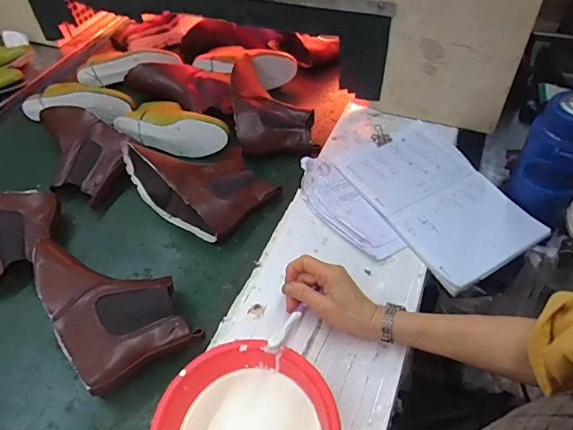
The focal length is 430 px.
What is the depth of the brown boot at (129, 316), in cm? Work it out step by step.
Edges: (44, 238), (123, 380)
Physical size ≈ 23.3 cm
Apparent size = √((123 − 44)² + (380 − 238)²) = 162 px
Depth = focal length × physical size ÷ apparent size = 430 × 23.3 ÷ 162 = 61.8 cm
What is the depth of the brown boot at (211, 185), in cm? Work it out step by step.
Edges: (135, 187), (282, 188)
Physical size ≈ 26.6 cm
Apparent size = √((282 − 135)² + (188 − 187)²) = 147 px
Depth = focal length × physical size ÷ apparent size = 430 × 26.6 ÷ 147 = 77.8 cm
